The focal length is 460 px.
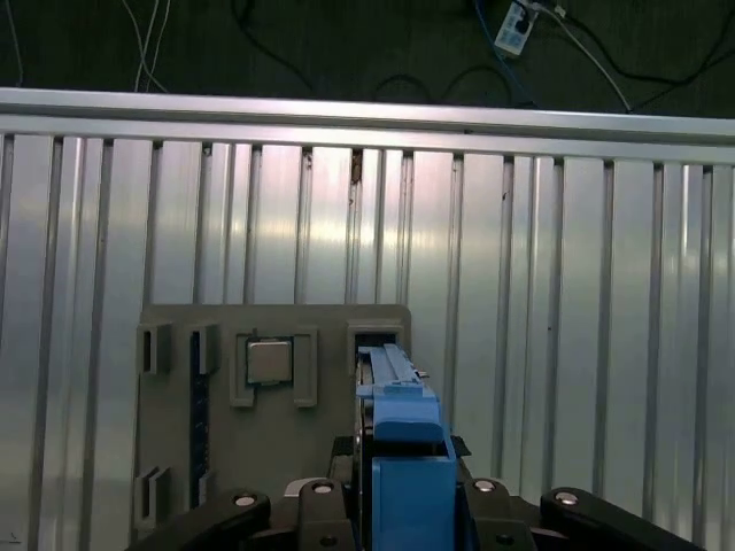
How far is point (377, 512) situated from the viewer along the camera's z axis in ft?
0.38

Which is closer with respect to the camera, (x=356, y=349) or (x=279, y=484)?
(x=356, y=349)

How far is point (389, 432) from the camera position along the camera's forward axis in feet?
0.39

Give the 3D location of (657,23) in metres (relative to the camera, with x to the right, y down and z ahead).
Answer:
(0.798, -0.702, 1.228)

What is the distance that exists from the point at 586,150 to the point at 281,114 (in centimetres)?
24.4

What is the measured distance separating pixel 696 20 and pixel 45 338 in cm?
163.6

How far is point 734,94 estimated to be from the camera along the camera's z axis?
1.23m

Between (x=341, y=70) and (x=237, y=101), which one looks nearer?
(x=237, y=101)

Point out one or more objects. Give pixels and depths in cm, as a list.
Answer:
- small square chip (268,362): 34.0 cm
- disk (402,432): 12.0 cm

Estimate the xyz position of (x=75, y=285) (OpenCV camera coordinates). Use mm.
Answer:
(-231, 4, 361)

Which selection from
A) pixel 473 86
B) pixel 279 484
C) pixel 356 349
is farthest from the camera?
pixel 473 86

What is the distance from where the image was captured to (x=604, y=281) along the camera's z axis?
361 mm

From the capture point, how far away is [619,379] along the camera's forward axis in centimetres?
35.5

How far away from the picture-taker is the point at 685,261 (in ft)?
1.18

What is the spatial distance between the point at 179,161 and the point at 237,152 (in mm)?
47

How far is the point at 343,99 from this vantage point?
4.001 feet

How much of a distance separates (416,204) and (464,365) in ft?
0.43

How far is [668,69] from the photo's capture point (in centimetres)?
122.6
